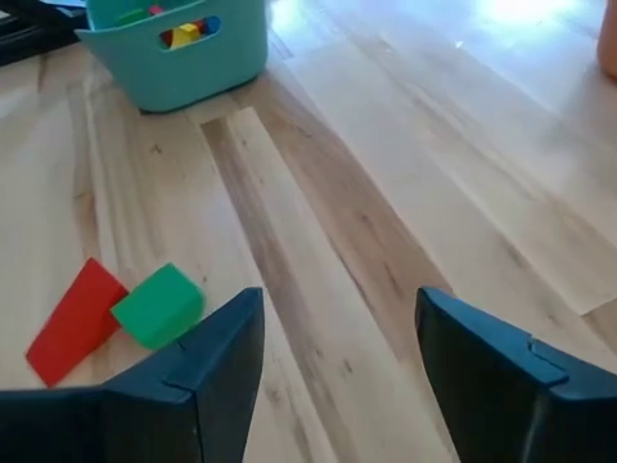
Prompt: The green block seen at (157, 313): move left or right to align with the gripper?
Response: Right

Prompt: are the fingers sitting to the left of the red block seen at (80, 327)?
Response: No

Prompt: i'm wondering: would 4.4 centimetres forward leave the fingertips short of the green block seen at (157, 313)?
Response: Yes

